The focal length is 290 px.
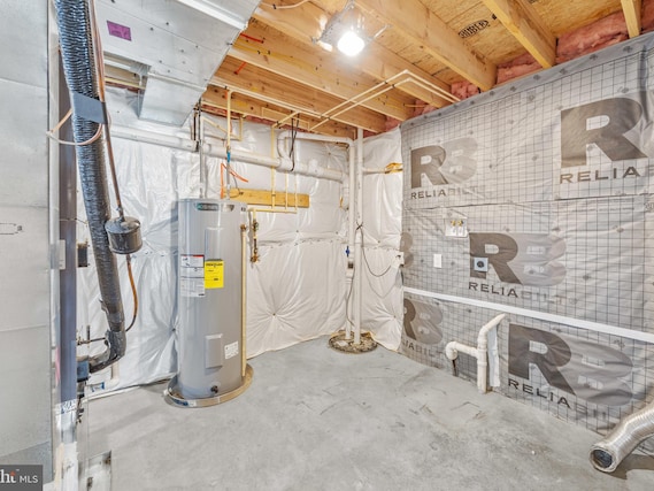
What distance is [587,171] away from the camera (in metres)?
1.96

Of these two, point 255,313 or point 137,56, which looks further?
point 255,313

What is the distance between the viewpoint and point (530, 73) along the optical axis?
234cm

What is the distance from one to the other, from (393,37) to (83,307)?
3085 millimetres

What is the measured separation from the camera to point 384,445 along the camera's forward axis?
6.14 ft

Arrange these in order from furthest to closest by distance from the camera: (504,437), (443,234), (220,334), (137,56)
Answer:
1. (443,234)
2. (220,334)
3. (504,437)
4. (137,56)

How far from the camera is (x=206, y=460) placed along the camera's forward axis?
176 centimetres

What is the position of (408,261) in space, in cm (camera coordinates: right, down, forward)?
(90, 18, 317)

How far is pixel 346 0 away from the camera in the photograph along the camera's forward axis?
1.74 m

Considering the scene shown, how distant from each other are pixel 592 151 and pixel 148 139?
3.40 meters

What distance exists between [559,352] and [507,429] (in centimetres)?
68

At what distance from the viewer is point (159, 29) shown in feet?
4.69

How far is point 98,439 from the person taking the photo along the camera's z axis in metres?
1.92

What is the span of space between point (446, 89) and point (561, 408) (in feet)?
9.38

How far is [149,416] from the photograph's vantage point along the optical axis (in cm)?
216

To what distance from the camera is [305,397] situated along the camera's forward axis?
2415 millimetres

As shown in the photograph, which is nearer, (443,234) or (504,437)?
(504,437)

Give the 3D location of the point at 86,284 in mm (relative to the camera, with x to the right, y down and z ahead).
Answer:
(-1909, 311, 2324)

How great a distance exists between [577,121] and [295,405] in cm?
295

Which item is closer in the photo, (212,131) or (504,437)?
(504,437)

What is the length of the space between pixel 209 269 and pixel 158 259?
662 mm

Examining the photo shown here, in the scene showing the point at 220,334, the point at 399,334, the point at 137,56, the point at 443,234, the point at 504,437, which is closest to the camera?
the point at 137,56

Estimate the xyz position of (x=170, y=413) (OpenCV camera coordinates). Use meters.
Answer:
(-1.18, 1.27, 2.20)
